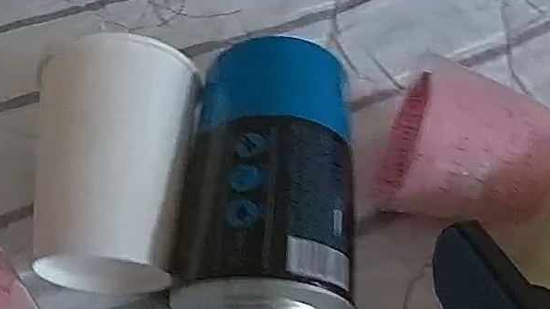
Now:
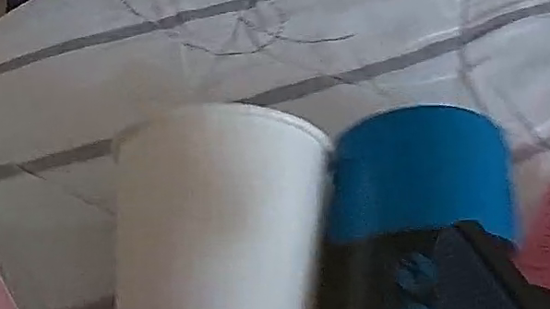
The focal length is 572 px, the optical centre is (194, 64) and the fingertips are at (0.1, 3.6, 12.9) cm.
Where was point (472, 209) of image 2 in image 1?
[307, 107]
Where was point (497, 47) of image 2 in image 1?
[367, 15]
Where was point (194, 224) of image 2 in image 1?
[87, 115]
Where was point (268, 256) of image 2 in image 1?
[140, 137]
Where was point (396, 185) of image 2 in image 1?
[242, 88]
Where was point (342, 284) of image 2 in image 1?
[200, 161]
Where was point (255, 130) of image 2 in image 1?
[135, 52]
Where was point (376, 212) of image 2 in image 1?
[225, 108]
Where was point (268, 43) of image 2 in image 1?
[171, 19]
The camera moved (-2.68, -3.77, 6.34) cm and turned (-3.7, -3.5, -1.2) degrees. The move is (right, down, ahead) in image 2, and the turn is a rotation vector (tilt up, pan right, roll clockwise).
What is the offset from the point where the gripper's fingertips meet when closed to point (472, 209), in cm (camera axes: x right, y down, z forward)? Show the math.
Same point in image 1: (307, 107)
Lens distortion: too large to triangulate
Depth ≈ 14.1 cm
Right of the camera ≈ 7.7 cm
Down from the camera ≈ 4.0 cm
Offset = (right, down, depth) - fingertips = (7.7, 4.0, 14.1) - (0.1, 3.6, 12.9) = (7.6, 0.4, 1.2) cm
Would the fingertips close on that exact spot? no
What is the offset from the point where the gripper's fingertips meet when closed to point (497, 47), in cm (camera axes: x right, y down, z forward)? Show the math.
Same point in image 1: (367, 15)
Lens distortion: too large to triangulate
Depth ≈ 24.9 cm
Right of the camera ≈ 14.7 cm
Down from the camera ≈ -0.8 cm
Offset = (right, down, depth) - fingertips = (14.7, -0.8, 24.9) - (0.1, 3.6, 12.9) = (14.6, -4.4, 12.0) cm
Would the fingertips close on that exact spot? no
